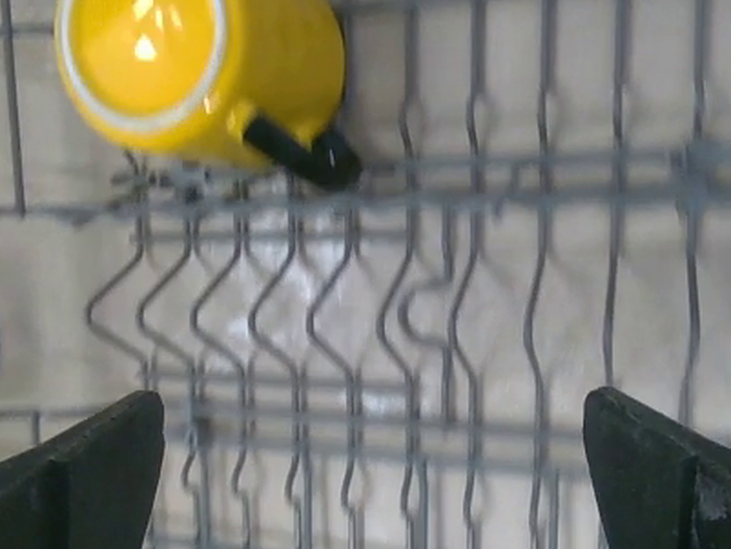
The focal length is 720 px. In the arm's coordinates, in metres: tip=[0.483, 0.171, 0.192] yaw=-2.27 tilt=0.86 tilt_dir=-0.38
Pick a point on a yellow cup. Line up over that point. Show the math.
Yellow cup: at (201, 53)
Spot straight below the gripper: (513, 330)
Gap right in the picture ≈ -0.091 m
Gap up in the picture ≈ 0.101 m
Picture right, in the arm's axes = (cos(yaw), sin(yaw)) = (cos(-2.27), sin(-2.27)) = (-0.644, -0.765)
Picture up, in the arm's axes = (-sin(yaw), cos(yaw)) = (0.765, -0.644)
Move = gap right × picture right + gap up × picture up = -0.091 × (-0.644, -0.765) + 0.101 × (0.765, -0.644) = (0.136, 0.005) m
Goal = tip + move = (0.483, 0.171) + (0.136, 0.005) = (0.619, 0.176) m
Distance to move = √(0.136² + 0.005²) = 0.136 m
Lined up already (within 0.02 m)? 0.136 ≥ 0.02, so no
